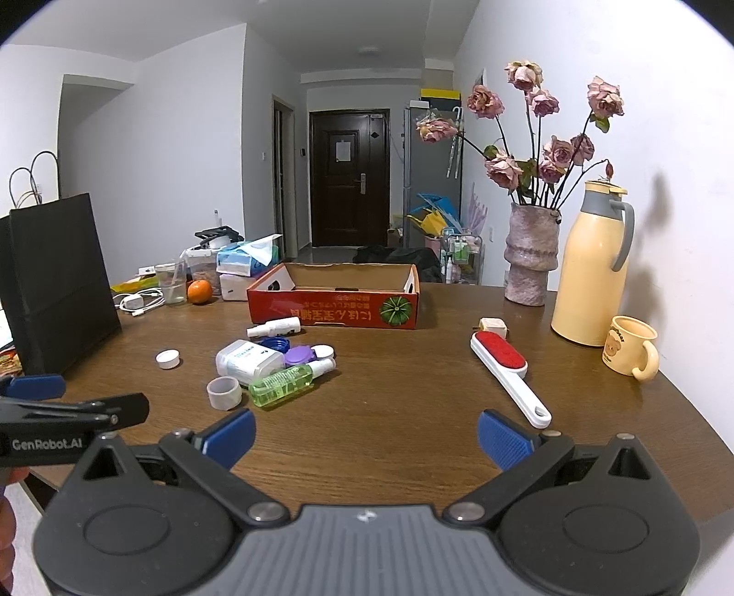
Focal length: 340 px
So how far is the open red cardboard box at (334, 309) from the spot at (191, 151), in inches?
118.4 in.

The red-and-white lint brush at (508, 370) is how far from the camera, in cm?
46.1 cm.

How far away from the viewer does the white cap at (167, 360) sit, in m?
0.499 m.

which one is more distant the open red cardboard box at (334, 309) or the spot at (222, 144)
The spot at (222, 144).

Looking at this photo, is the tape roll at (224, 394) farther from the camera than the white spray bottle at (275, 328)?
No.

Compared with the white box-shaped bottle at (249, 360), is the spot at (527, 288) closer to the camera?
No.

